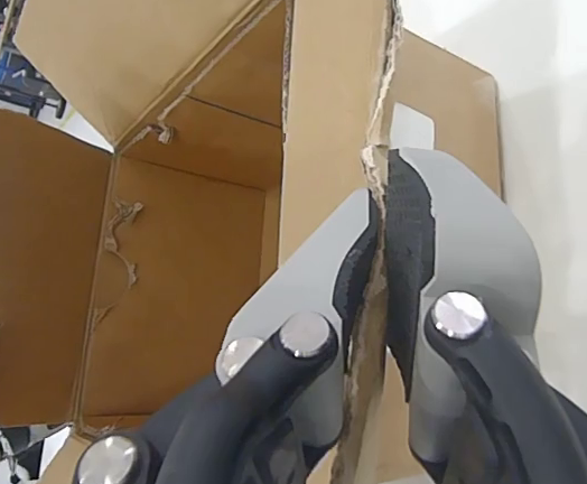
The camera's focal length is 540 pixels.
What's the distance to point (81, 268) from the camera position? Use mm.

492 mm.

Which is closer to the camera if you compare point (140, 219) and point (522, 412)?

Point (522, 412).

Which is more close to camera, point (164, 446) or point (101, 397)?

Point (164, 446).

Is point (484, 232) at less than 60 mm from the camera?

Nope.

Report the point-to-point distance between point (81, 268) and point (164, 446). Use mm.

438 mm.

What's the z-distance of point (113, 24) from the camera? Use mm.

373 mm.

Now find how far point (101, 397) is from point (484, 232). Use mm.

437 mm.

